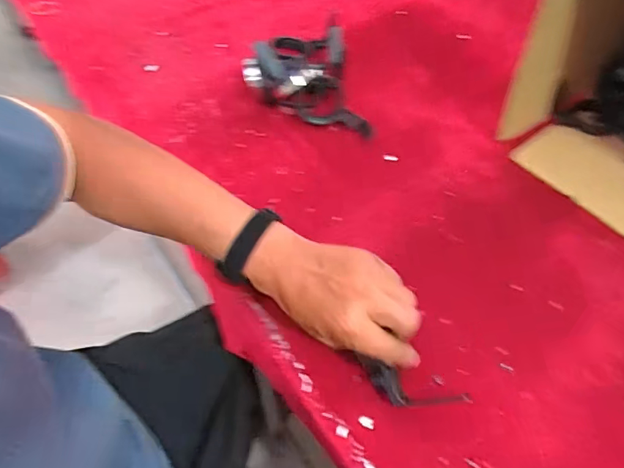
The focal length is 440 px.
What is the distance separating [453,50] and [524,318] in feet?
1.782

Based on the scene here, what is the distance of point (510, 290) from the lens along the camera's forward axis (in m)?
0.515

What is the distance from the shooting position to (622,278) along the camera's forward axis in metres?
0.508

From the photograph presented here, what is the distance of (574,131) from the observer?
0.664 m

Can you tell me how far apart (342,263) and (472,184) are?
287mm

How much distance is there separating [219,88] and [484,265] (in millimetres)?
513

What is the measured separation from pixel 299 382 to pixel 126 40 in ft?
2.384

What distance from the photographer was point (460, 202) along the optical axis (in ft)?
1.894

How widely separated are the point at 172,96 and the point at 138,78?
3.25 inches

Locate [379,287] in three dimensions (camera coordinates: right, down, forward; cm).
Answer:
(6.0, 4.4, 39.2)

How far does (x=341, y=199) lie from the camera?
0.586m

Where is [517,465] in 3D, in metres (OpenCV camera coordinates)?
(0.183, 0.202, 0.409)

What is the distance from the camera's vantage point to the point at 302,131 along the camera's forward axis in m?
0.670

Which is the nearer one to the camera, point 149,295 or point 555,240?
point 555,240

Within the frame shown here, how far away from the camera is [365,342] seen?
386 mm

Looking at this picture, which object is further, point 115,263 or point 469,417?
point 115,263

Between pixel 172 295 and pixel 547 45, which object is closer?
pixel 547 45

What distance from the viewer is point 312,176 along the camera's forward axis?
0.614 meters

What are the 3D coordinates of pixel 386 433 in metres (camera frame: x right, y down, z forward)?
(0.070, 0.178, 0.425)

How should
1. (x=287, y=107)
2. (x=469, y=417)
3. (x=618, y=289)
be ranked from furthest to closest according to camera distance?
1. (x=287, y=107)
2. (x=618, y=289)
3. (x=469, y=417)

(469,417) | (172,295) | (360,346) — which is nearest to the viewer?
(360,346)

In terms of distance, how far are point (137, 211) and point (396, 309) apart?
0.249 meters

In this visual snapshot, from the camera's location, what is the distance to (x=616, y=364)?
46.2 centimetres
